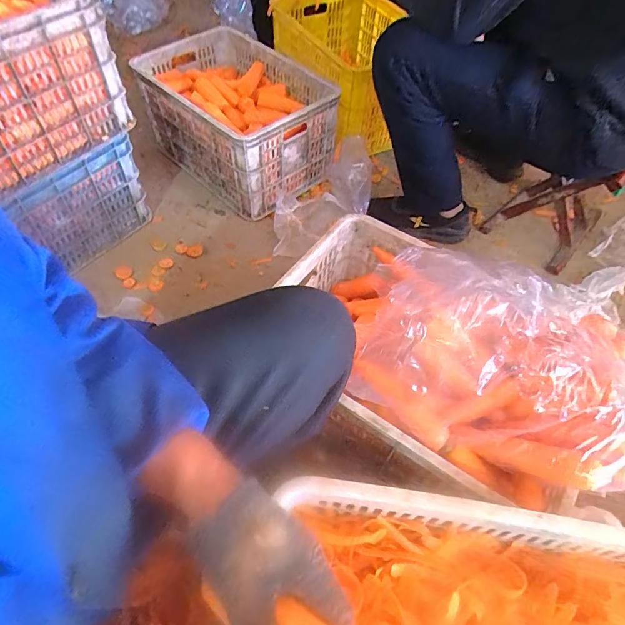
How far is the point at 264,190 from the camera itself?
3.858 feet

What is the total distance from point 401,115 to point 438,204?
0.27 metres

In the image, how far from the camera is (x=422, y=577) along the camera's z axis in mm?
515

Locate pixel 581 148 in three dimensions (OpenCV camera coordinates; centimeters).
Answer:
(60.6, -37.0, 97.0)

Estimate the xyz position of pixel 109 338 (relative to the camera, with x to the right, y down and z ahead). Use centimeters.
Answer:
(-17.7, 2.3, 37.4)

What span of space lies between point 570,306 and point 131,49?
6.518 feet

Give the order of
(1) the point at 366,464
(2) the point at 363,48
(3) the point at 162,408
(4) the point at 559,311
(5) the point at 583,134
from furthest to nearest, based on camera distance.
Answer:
1. (2) the point at 363,48
2. (5) the point at 583,134
3. (1) the point at 366,464
4. (4) the point at 559,311
5. (3) the point at 162,408

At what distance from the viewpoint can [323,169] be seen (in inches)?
49.60

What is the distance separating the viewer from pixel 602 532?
1.636ft

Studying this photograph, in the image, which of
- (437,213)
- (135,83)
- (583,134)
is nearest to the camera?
(583,134)

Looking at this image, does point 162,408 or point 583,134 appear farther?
point 583,134

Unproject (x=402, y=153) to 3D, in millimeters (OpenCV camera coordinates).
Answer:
(218, -386, 1045)

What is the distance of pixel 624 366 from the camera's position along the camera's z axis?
1.905 feet

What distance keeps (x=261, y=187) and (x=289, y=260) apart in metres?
0.21

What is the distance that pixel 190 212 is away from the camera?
1258 millimetres

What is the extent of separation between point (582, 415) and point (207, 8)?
235.3 cm

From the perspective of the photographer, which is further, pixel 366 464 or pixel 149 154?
pixel 149 154

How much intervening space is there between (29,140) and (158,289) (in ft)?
1.29

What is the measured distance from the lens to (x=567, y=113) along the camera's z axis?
0.90 metres

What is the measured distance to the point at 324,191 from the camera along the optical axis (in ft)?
4.11

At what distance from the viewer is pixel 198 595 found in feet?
2.16

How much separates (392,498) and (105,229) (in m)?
0.97

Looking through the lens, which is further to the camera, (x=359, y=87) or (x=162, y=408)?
(x=359, y=87)
